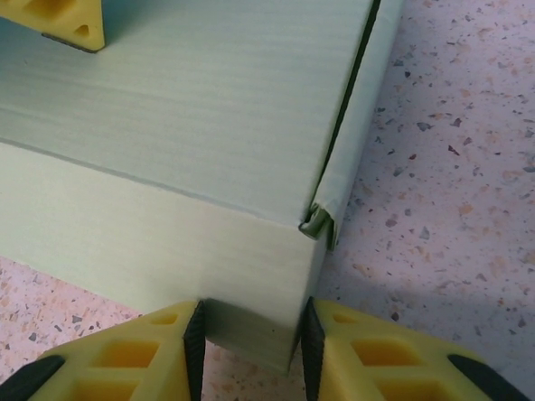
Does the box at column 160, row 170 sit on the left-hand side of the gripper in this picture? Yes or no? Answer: yes
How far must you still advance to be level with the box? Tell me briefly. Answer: Roughly 1.4cm.
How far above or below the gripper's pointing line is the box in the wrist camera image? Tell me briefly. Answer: Just 3.7cm up.
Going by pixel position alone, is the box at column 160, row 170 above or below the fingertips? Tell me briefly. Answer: In the camera image, the box at column 160, row 170 is above the fingertips.
